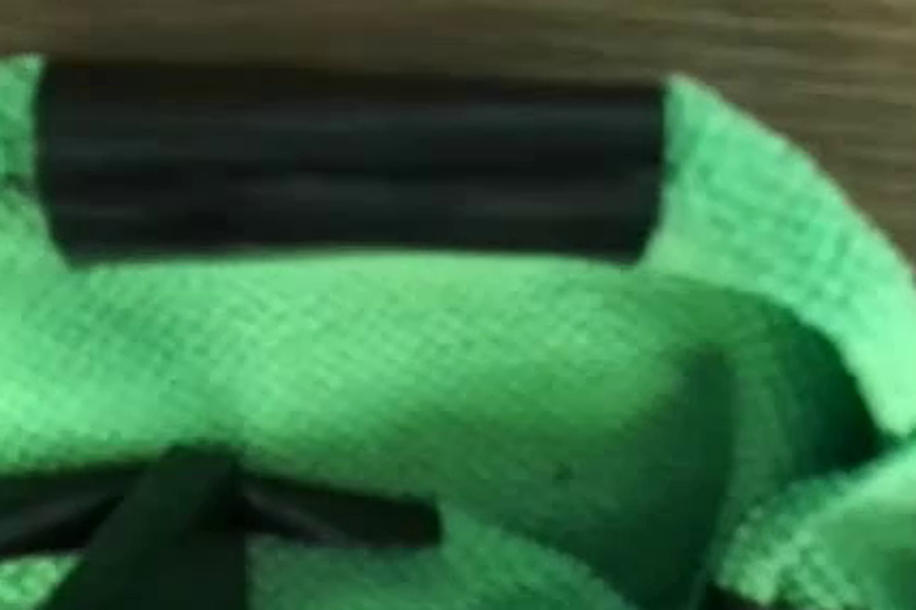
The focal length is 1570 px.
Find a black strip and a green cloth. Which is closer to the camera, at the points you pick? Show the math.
Black strip: at (206, 159), depth ≈ 12.7 cm
Green cloth: at (673, 422), depth ≈ 15.1 cm
Compare the depths: 12.7 < 15.1
Closer: black strip
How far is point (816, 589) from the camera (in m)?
0.143
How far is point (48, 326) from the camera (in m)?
0.139
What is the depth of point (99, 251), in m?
0.131
